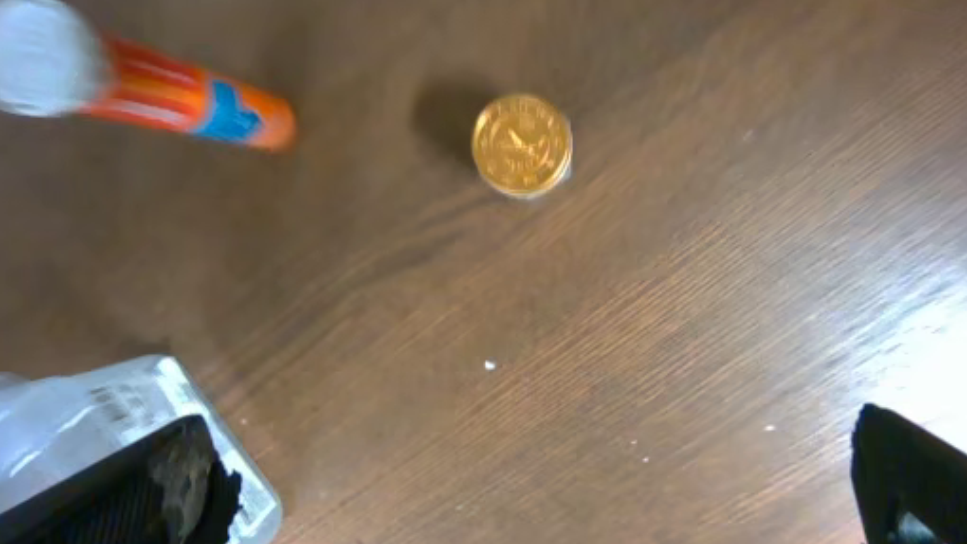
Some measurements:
Align with the white cap at pixel <33, 57>: left or right?
left

Gripper-frame vertical error to the white cap at pixel <33, 57>? No need to be exact. Don't use digits.
up four centimetres

If the hand keeps moving straight where it points, how far until the fingertips are level with the gold lid at pixel <522, 129>? No need to be exact. Don't use digits.
sixteen centimetres

I need the approach-axis distance from the fingertips to the white cap at pixel <33, 57>. No need to be exact. Don't use digits.
ten centimetres

